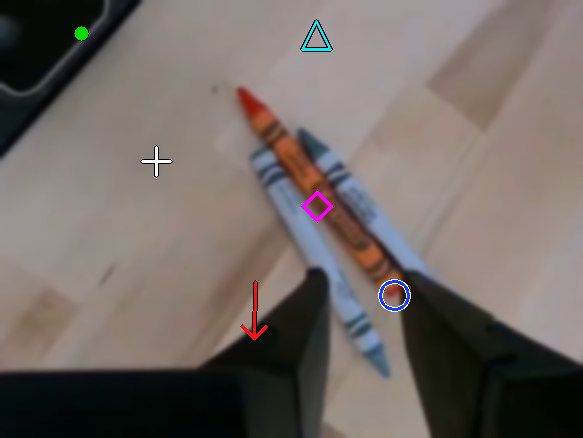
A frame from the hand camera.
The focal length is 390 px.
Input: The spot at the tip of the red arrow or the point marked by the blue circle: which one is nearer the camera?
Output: spot at the tip of the red arrow
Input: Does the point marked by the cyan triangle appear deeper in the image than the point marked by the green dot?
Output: yes
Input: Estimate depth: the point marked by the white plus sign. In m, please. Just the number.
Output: 0.145
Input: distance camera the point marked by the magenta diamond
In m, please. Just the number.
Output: 0.141
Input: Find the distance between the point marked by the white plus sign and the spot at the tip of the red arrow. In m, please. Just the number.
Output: 0.096
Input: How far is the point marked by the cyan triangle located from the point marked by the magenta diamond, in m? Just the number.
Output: 0.067
